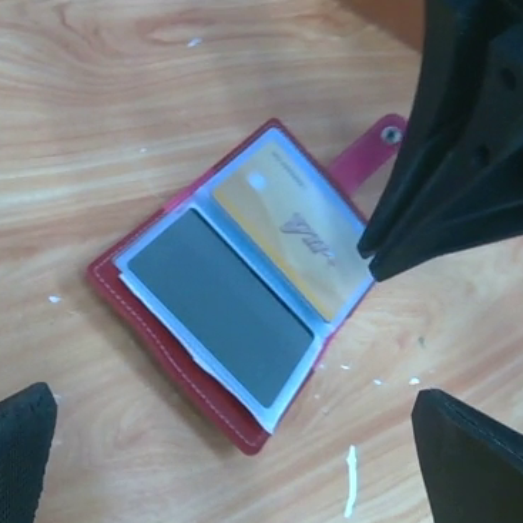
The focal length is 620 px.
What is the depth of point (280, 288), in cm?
29.4
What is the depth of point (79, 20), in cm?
29.9
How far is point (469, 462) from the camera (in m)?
0.113
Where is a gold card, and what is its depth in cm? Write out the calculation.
Location: (295, 221)
Endpoints: (243, 161), (359, 289)
Apparent size = √((359 - 243)² + (289 - 161)²) = 173 px
True size ≈ 8.7 cm
Distance = focal length · true size / apparent size = 620 · 8.7 / 173 = 31.2 cm
